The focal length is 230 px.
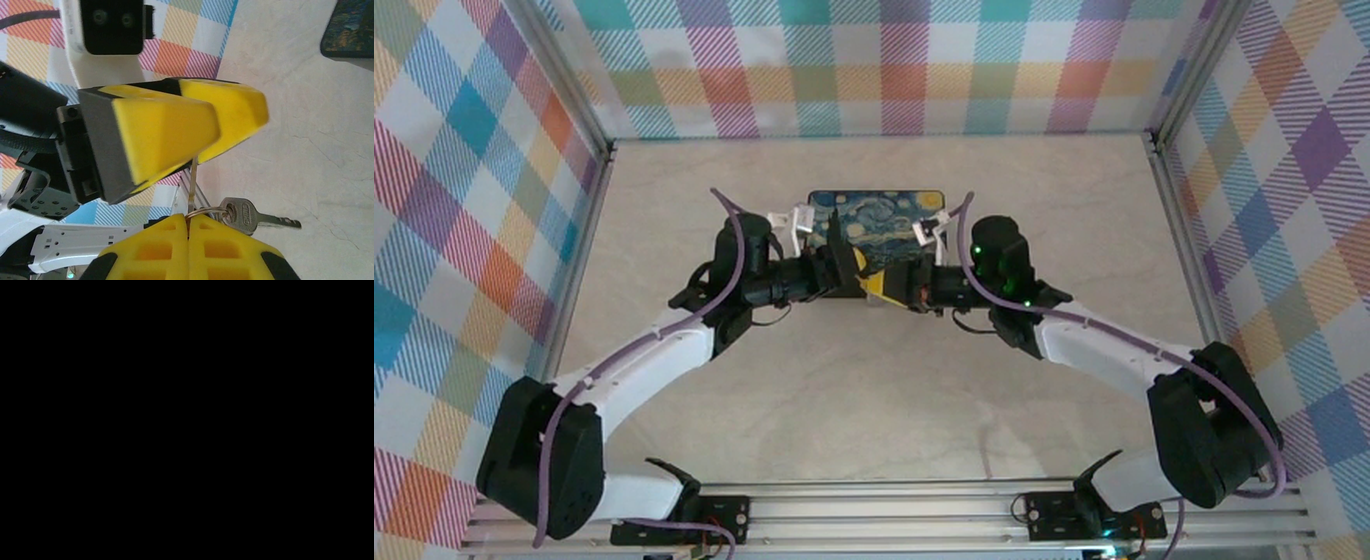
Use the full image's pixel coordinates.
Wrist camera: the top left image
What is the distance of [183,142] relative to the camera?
0.085 meters

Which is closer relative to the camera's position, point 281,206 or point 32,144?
point 32,144

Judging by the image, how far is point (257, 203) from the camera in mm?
382

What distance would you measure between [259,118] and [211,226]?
0.059 m

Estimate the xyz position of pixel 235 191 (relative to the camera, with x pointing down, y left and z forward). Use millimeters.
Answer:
(100, -100, 451)

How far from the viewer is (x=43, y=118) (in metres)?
0.178

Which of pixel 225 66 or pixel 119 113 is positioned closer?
pixel 119 113

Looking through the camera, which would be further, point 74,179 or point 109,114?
point 74,179

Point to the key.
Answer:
[245, 215]

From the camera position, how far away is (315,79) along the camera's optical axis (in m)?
0.308

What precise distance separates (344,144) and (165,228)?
0.853 ft

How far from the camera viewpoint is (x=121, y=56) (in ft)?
0.502

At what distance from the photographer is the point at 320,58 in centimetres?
30.8

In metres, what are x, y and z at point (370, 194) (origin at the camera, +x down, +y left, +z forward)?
(0.053, -0.184, 0.224)

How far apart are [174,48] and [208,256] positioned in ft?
2.084

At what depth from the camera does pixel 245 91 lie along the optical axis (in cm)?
11.4

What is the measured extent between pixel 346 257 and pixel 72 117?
0.945 ft

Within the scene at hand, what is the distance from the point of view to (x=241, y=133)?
120 mm
